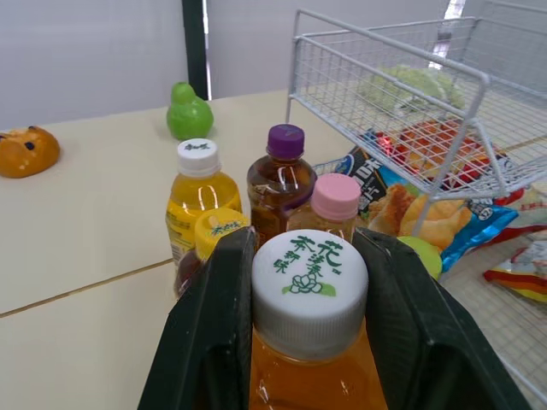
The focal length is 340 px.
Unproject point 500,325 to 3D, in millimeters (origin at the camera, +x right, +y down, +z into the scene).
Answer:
(204, 106, 301)

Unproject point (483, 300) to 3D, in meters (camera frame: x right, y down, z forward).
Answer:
(0.200, 0.090, 0.321)

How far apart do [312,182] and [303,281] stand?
20.6 cm

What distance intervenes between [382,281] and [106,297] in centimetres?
30.3

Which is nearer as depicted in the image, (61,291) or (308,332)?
(308,332)

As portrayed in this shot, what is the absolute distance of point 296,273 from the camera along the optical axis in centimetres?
8.3

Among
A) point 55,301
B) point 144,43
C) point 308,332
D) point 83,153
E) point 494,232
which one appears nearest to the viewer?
point 308,332

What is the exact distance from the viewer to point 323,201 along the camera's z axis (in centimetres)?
20.4

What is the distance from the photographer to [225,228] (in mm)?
181

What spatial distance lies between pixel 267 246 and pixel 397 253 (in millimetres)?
34

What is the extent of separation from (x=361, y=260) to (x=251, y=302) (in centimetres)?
3.0

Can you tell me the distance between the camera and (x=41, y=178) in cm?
44.8

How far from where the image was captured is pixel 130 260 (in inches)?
13.59

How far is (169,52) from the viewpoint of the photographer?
74.4cm

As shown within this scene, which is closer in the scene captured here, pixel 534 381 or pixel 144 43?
pixel 534 381

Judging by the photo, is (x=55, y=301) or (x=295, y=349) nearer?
(x=295, y=349)

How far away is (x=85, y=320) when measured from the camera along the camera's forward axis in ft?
0.956

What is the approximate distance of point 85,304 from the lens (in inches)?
11.96

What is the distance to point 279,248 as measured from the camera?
0.091 metres

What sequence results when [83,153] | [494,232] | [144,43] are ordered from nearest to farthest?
[494,232] → [83,153] → [144,43]

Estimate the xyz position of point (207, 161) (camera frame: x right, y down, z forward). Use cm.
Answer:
(-4.6, -3.1, 23.4)

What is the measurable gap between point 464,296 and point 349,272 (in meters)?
0.301

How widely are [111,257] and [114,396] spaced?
0.468 feet
